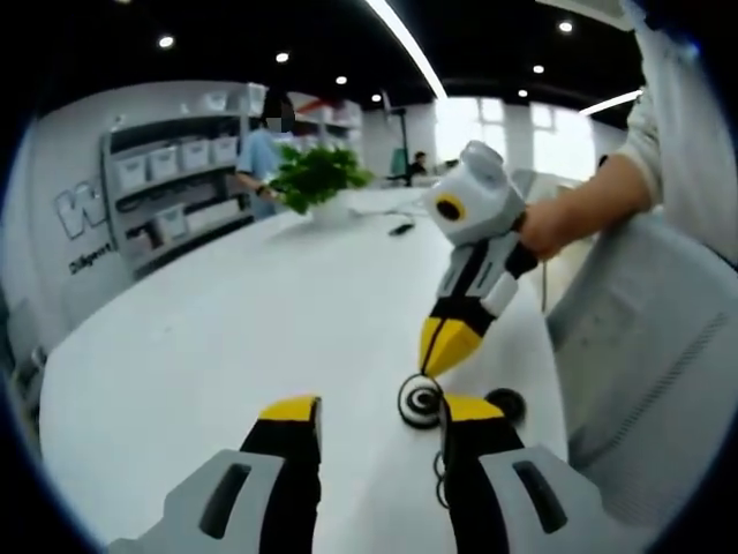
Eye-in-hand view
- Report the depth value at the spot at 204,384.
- 227mm.
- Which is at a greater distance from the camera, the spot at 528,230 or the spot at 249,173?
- The spot at 249,173.
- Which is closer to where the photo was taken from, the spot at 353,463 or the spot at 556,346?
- The spot at 353,463.
